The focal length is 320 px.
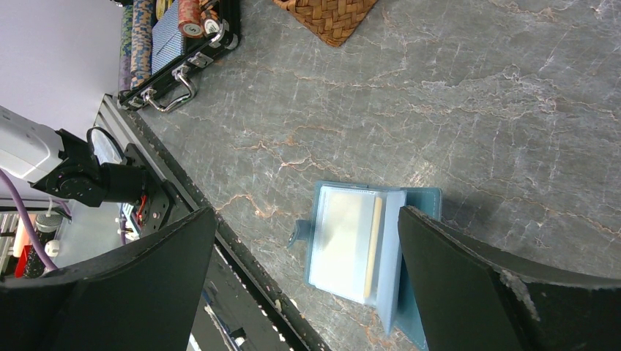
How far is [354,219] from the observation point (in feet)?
0.923

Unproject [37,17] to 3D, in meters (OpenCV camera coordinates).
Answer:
(-0.495, -0.292, 0.573)

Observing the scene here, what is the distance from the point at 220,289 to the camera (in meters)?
0.391

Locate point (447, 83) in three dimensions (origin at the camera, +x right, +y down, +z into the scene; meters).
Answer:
(0.112, -0.076, 0.256)

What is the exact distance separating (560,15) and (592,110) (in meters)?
0.071

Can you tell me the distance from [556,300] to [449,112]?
222 millimetres

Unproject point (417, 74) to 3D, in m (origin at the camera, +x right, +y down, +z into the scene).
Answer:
(0.094, -0.089, 0.272)

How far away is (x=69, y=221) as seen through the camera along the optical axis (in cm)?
74.1

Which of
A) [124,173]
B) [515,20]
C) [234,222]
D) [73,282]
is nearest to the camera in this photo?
[73,282]

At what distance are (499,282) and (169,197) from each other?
1.568 feet

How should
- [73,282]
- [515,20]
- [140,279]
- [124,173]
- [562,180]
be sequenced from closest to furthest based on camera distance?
[73,282] → [140,279] → [562,180] → [515,20] → [124,173]

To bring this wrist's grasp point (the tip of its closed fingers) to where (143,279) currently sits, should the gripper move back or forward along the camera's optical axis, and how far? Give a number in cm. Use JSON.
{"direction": "back", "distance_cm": 6.4}

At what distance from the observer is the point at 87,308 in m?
0.064

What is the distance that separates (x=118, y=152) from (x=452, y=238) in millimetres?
647

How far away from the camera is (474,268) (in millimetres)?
82

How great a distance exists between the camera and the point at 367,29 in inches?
12.13

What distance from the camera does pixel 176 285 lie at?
106 mm

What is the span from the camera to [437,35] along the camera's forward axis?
26.5cm

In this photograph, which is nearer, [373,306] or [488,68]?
[488,68]

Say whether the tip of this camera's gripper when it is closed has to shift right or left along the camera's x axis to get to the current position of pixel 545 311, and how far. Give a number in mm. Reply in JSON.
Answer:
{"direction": "right", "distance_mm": 45}

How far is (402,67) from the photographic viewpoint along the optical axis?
28.1 centimetres

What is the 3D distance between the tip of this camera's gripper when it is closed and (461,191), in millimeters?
149

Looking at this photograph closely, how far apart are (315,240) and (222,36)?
284mm

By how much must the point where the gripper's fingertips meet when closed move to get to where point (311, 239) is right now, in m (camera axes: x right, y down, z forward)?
(0.004, 0.044, 0.161)

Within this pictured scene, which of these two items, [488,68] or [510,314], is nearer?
[510,314]

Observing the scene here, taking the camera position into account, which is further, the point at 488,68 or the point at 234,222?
the point at 234,222

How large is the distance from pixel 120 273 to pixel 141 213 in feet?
1.627
